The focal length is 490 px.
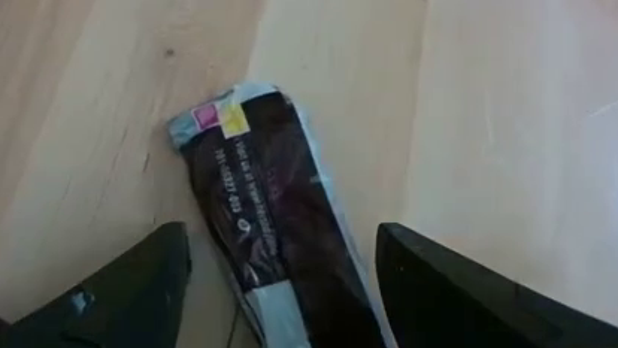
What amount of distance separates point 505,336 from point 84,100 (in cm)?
9.4

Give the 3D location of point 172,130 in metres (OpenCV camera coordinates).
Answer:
(-0.030, -0.010, 0.104)

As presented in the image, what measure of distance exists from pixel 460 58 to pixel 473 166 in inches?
1.21

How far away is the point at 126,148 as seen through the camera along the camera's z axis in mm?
105

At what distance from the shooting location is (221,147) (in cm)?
10.1

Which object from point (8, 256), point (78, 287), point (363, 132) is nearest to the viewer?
point (78, 287)

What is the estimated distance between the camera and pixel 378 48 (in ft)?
0.43

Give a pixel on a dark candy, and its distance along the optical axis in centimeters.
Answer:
(272, 224), 9.8 centimeters

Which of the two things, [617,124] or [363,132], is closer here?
[363,132]

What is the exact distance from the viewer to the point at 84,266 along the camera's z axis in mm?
95

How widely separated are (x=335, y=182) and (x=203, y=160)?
32mm

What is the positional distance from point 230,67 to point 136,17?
0.087 ft

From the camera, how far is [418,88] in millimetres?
131

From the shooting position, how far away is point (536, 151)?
0.13m

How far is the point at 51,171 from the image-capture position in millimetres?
99

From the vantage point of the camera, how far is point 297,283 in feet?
0.32

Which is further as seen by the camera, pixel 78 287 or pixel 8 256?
pixel 8 256

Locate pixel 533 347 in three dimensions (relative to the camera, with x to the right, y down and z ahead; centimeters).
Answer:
(2.8, 2.2, 6.5)
